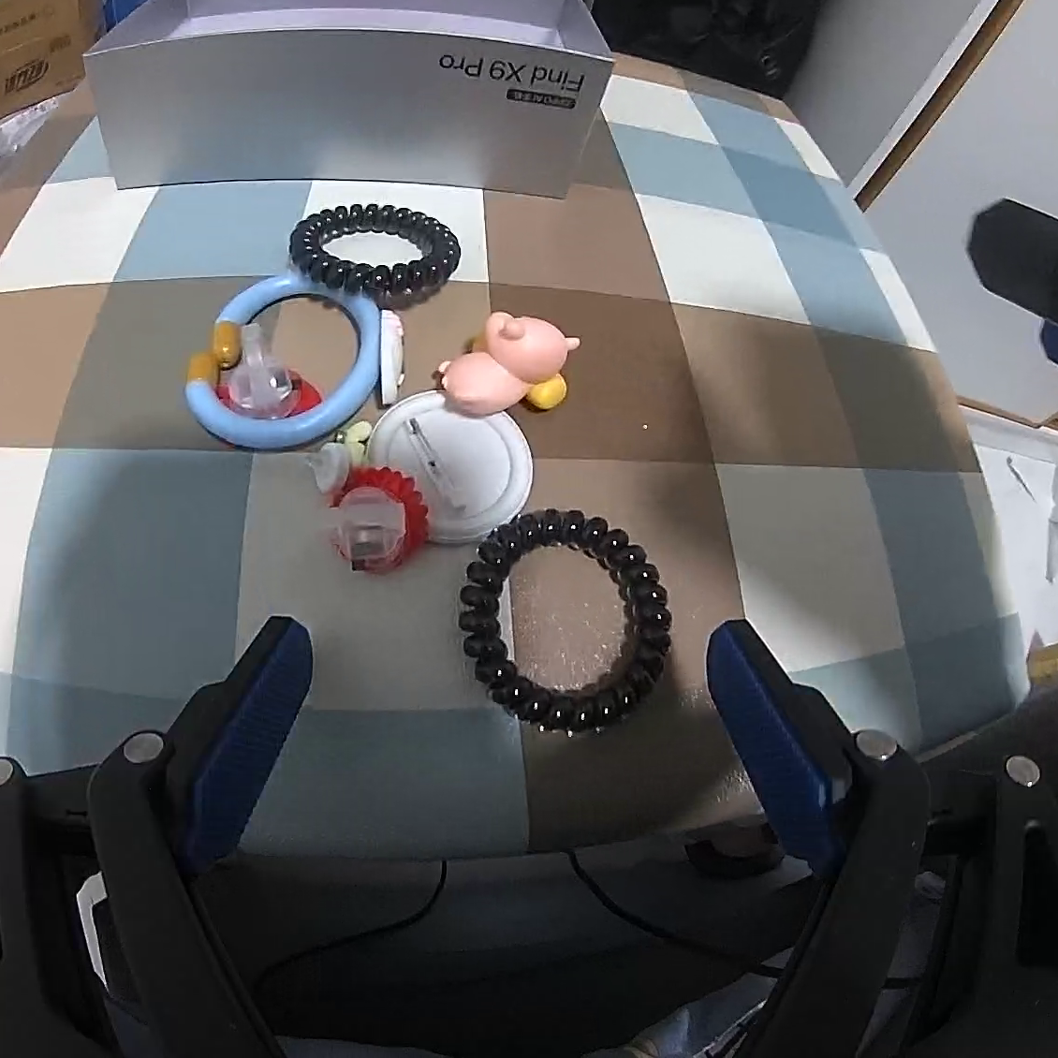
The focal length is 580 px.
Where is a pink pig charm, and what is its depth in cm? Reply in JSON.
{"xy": [520, 354], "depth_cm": 13.9}
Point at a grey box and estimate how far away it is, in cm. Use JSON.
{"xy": [332, 66], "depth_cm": 14.2}
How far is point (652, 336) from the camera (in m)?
0.18
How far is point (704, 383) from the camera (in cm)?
17.3
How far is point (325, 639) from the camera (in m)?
0.12
